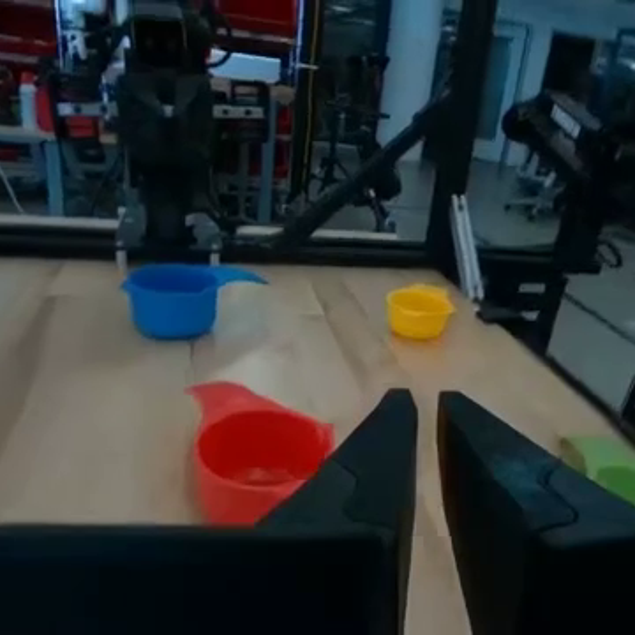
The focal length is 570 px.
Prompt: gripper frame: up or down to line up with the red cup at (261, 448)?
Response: down

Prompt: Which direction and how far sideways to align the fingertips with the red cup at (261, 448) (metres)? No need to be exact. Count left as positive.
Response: 0.09

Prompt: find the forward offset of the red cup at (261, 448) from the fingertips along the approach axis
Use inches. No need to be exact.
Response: 8

